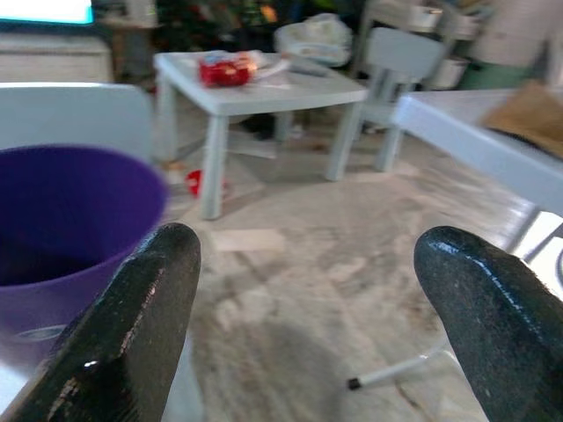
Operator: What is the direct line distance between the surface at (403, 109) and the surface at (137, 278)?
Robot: The distance from the surface at (403, 109) to the surface at (137, 278) is 50.9cm.
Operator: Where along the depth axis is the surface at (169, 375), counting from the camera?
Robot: From the lens, the surface at (169, 375) is about 7.7cm away.
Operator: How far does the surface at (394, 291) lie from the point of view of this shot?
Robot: The camera sees the surface at (394, 291) at a depth of 121.4cm.
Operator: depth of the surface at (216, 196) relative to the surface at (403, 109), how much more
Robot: Along the optical axis, the surface at (216, 196) is offset behind the surface at (403, 109) by 77.8cm.
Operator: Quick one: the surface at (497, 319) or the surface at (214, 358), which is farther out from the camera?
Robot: Measured from the camera, the farther of the surface at (214, 358) and the surface at (497, 319) is the surface at (214, 358).
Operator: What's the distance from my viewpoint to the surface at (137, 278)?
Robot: By my estimate, the surface at (137, 278) is 6.9cm from the camera.
